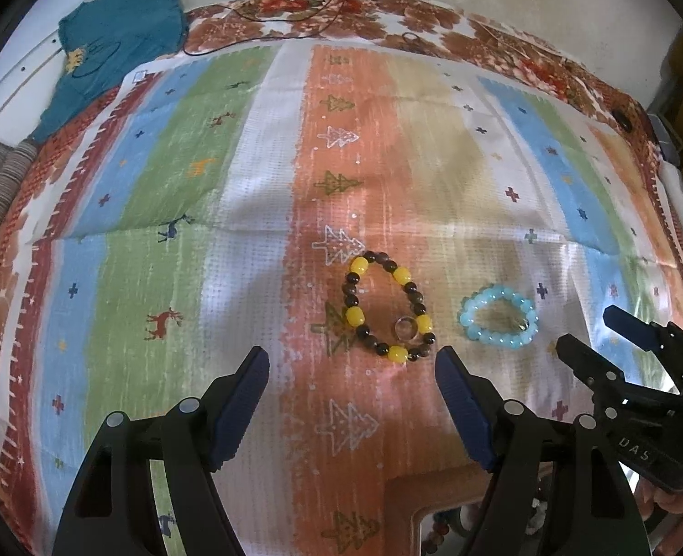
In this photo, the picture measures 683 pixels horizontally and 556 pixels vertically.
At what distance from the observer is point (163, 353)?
17.4 cm

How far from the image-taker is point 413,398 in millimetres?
182

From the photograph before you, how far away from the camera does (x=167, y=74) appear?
346 millimetres

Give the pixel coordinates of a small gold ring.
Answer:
(521,323)

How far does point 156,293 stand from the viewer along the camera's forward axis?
0.191 metres

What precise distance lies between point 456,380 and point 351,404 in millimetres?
105

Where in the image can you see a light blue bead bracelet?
(472, 310)

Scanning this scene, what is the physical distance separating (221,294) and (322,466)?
14.1 centimetres

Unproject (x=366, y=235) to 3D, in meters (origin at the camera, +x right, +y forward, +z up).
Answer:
(0.020, 0.230, 0.035)

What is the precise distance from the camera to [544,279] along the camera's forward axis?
0.731 feet

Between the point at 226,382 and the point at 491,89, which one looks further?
the point at 491,89

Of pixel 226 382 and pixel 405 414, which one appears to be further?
pixel 405 414

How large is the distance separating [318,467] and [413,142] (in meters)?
0.318

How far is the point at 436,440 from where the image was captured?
6.66 inches

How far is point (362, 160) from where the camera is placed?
262 mm

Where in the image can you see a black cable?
[266,38]

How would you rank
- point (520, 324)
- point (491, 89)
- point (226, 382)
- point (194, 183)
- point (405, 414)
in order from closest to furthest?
1. point (226, 382)
2. point (405, 414)
3. point (520, 324)
4. point (194, 183)
5. point (491, 89)

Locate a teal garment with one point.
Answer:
[118, 38]

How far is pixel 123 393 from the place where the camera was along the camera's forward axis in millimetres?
156

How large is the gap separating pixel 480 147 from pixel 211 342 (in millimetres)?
352

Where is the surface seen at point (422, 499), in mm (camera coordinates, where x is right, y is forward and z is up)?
(42, 111, -119)

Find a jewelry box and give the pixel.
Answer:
[438, 523]
